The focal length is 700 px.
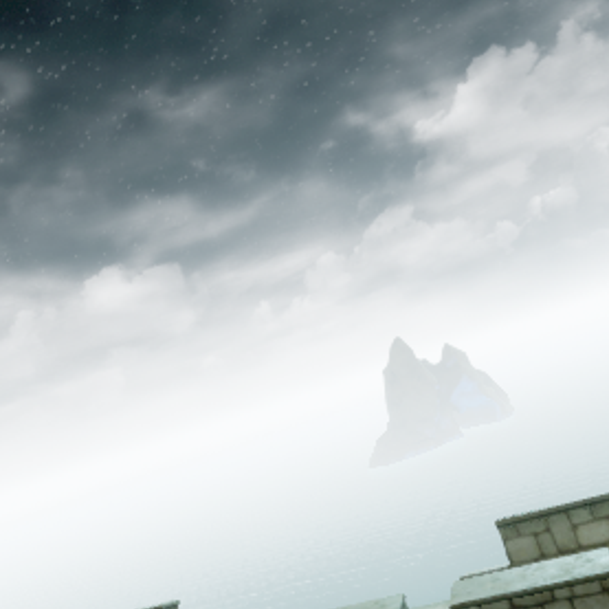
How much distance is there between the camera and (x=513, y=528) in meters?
12.9

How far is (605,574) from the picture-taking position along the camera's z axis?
9232mm

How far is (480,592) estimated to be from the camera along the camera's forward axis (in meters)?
9.90

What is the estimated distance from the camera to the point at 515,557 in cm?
1292

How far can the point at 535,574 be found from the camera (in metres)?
9.81

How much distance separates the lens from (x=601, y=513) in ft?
40.8

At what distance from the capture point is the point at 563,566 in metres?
9.74
